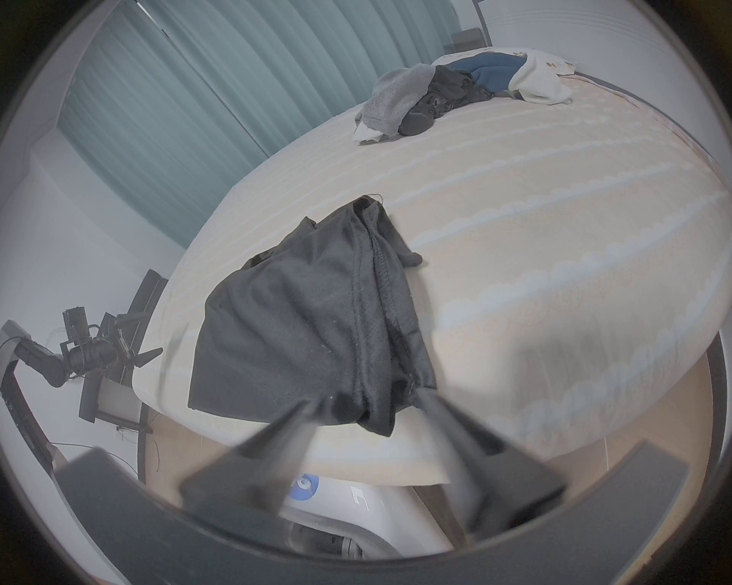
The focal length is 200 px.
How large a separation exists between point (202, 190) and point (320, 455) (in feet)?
7.28

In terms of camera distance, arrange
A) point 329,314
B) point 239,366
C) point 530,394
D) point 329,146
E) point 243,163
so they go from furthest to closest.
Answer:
point 243,163 → point 329,146 → point 239,366 → point 329,314 → point 530,394

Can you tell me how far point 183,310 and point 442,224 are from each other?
0.59 m

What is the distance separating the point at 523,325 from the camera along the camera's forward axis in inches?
3.90

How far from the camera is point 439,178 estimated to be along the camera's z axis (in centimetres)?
20.3

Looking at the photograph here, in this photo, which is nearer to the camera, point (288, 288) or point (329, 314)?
point (329, 314)

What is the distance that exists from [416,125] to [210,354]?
1.638 feet

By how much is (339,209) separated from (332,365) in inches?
7.29

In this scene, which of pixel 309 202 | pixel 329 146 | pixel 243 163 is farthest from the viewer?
pixel 243 163

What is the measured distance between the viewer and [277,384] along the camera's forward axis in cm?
16.4

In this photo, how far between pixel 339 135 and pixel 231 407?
2.374ft

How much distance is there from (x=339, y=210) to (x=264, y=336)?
0.17 metres

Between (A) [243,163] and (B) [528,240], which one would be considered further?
(A) [243,163]

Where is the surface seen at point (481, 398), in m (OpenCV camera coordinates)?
(0.065, 0.060, 0.093)

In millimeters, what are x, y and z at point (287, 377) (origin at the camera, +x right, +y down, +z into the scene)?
(-70, 76, 163)

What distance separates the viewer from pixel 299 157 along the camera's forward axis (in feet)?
1.96

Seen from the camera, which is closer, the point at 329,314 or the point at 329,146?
the point at 329,314

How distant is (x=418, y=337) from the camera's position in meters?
0.13

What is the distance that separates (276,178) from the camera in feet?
1.82

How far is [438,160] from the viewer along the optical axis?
22.4 centimetres

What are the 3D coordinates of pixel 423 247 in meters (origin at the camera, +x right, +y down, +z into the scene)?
(0.050, -0.039, 0.164)

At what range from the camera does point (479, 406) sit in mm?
92

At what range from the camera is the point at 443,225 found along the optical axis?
0.17 meters
